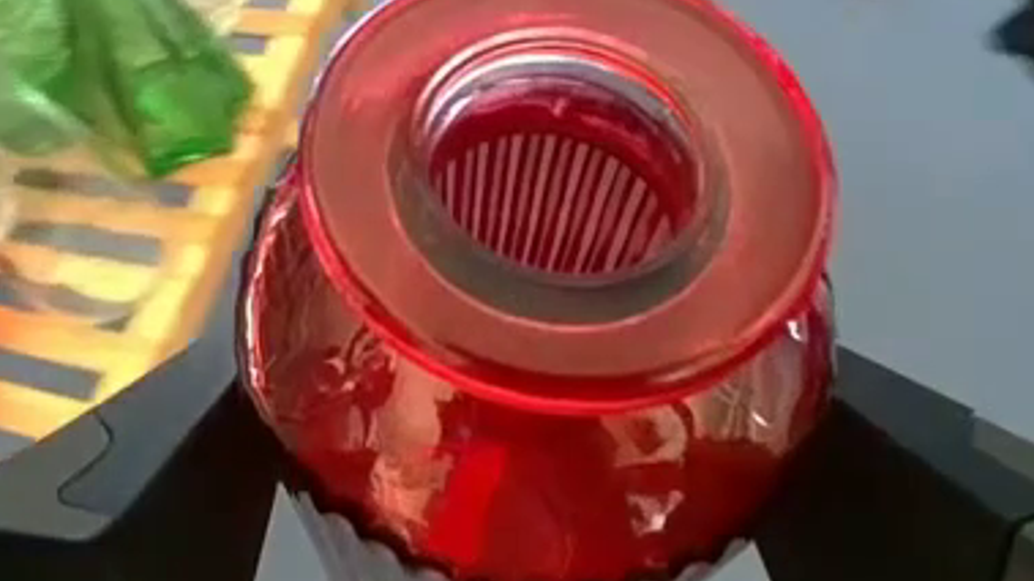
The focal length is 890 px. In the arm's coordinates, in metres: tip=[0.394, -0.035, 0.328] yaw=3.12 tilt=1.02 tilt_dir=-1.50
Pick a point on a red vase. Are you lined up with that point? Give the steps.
Red vase: pixel (536, 336)
Going straight down, the gripper lands at: (496, 338)
Gap right in the image ~ 0.004 m
Gap up in the image ~ -0.021 m
Image right, in the arm's axes = (cos(yaw), sin(yaw)) = (cos(3.12), sin(3.12)) = (-1.000, 0.022)
Image up, in the arm's axes = (-sin(yaw), cos(yaw)) = (-0.022, -1.000)
Move = gap right * image right + gap up * image up = 0.004 * (-1.000, 0.022) + (-0.021) * (-0.022, -1.000) = (-0.004, 0.021) m
Goal = tip + move = (0.394, -0.035) + (-0.004, 0.021) = (0.390, -0.014) m
Length of the move = sqrt((-0.004)**2 + 0.021**2) = 0.021 m
Lined up (within 0.02 m)? 0.021 >= 0.02, so no
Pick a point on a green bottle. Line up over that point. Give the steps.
Green bottle: pixel (162, 80)
Going straight down, the gripper lands at: (496, 338)
Gap right in the image ~ -0.125 m
Gap up in the image ~ 0.180 m
Image right, in the arm's axes = (cos(yaw), sin(yaw)) = (cos(3.12), sin(3.12)) = (-1.000, 0.022)
Image up, in the arm's axes = (-sin(yaw), cos(yaw)) = (-0.022, -1.000)
Move = gap right * image right + gap up * image up = -0.125 * (-1.000, 0.022) + 0.180 * (-0.022, -1.000) = (0.121, -0.183) m
Goal = tip + move = (0.394, -0.035) + (0.121, -0.183) = (0.515, -0.218) m
Length of the move = sqrt(0.121**2 + (-0.183)**2) = 0.219 m
Lined up before the move (within 0.02 m)? 0.219 >= 0.02, so no
